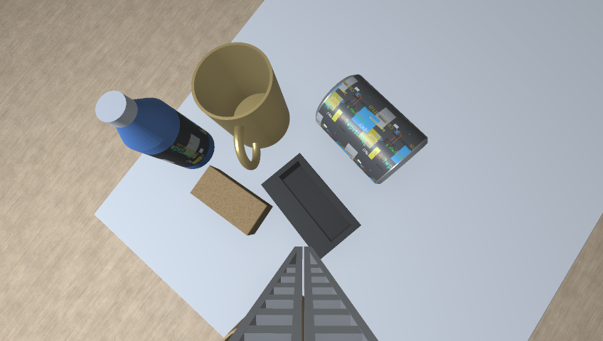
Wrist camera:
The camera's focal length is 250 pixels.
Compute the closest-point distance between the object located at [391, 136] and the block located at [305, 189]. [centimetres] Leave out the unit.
4.2

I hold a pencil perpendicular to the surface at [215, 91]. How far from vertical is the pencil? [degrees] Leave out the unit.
90

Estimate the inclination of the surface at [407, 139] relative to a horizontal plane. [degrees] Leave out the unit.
12

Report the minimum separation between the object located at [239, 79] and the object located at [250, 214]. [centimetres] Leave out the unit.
2.7

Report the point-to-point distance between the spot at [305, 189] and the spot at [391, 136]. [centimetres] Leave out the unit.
10.8

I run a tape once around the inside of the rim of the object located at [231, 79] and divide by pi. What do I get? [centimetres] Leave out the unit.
7.9

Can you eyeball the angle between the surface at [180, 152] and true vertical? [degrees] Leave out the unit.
0

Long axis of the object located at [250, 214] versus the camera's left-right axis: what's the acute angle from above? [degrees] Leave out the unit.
34

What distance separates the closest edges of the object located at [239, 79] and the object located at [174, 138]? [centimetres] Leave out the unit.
3.0

